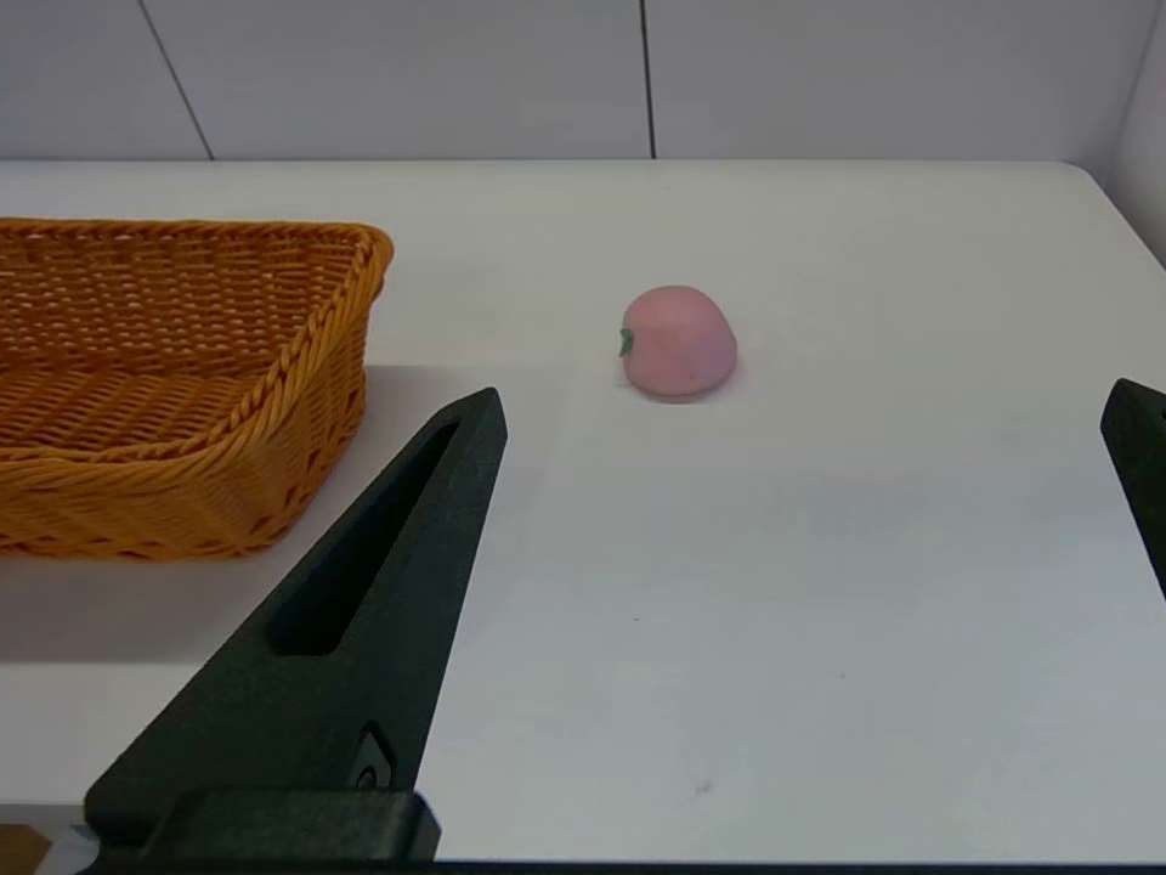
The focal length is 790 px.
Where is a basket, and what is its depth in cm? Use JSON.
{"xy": [134, 376], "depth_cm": 44.8}
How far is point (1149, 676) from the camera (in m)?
0.303
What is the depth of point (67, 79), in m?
0.640
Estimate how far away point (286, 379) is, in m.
0.324
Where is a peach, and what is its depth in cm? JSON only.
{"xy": [677, 340], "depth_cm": 42.5}
